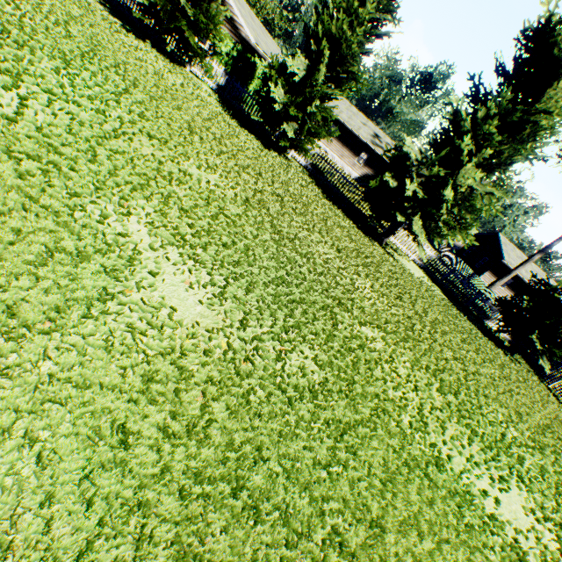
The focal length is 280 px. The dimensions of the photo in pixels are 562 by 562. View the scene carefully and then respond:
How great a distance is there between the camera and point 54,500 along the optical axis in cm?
164

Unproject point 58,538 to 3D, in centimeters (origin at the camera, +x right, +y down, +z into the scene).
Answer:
(-121, 140, 152)

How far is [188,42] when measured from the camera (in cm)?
1394

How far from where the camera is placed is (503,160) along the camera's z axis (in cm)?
1118

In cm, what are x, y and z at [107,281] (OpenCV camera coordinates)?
(-178, 0, 288)

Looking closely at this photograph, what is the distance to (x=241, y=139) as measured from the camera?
11.9 metres

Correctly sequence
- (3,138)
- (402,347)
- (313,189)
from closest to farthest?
(3,138) → (402,347) → (313,189)

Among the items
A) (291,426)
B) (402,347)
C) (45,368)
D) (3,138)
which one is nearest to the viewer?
(45,368)

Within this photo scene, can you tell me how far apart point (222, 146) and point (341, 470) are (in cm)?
918

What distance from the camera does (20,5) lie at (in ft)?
22.6

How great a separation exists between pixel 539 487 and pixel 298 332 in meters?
6.28

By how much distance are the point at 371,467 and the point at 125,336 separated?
316 centimetres

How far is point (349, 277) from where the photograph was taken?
25.5 feet

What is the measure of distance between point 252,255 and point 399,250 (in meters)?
14.7

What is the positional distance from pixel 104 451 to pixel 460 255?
4974 cm

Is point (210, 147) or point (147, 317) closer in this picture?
point (147, 317)

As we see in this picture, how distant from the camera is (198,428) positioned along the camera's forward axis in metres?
2.41

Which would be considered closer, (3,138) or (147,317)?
(147,317)

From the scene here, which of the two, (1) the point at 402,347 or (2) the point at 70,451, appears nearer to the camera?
(2) the point at 70,451

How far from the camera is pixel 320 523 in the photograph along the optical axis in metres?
2.44

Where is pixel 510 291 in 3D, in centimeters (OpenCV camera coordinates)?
(2873, 126, 3516)

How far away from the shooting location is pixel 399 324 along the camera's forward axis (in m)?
7.47

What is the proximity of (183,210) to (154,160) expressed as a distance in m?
1.52
